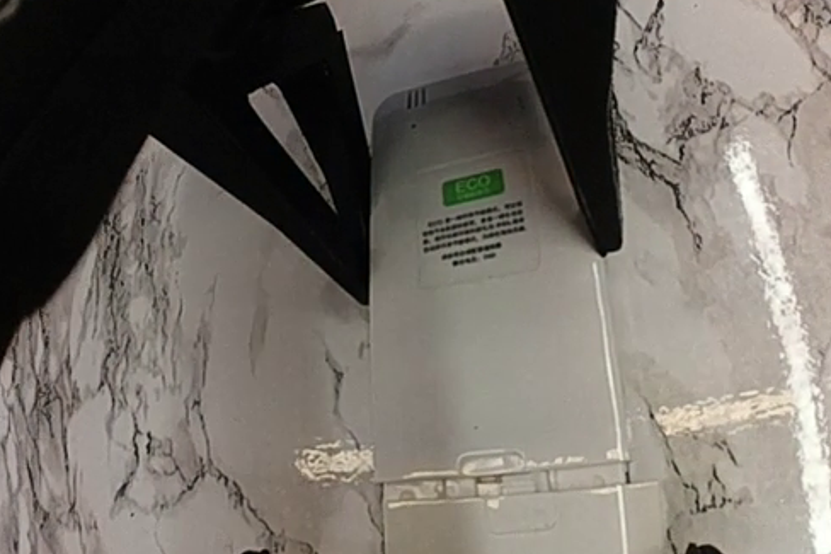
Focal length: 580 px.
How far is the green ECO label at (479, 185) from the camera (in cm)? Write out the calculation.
True span ≈ 1.4 cm
Endpoints: (443, 195), (502, 180)
Span in pixels = √((502 - 443)² + (195 - 180)²) = 61 px
Depth = focal length × true span / span in pixels = 580 × 1.4 / 61 = 13.3 cm
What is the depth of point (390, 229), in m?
0.136
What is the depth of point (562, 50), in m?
0.082
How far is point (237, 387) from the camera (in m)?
0.155
